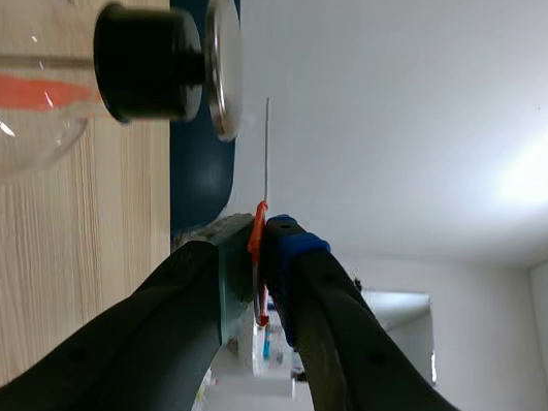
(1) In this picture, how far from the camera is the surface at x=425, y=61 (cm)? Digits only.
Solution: 116.3
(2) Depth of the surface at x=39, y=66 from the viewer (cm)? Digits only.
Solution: 12.7
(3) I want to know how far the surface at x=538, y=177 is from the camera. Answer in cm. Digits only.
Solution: 160.4
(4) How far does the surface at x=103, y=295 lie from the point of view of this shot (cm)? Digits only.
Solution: 38.3
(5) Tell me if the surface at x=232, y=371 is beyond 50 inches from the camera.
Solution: yes
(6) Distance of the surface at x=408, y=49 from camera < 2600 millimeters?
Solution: yes
